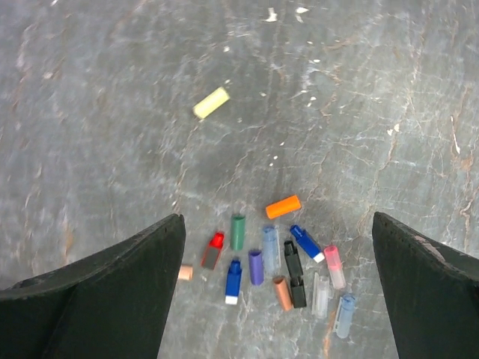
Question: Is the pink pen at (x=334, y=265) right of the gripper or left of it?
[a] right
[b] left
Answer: [a]

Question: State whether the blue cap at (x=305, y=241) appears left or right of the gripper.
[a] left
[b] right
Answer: [b]

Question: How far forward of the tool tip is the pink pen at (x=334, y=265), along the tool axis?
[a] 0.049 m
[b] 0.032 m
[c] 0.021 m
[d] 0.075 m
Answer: [a]

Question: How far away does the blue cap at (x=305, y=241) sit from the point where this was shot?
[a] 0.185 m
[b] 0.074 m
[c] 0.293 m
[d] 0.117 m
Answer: [c]

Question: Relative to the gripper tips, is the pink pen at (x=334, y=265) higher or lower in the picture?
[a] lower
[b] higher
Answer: [a]

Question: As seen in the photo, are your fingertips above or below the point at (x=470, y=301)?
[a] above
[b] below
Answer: [a]

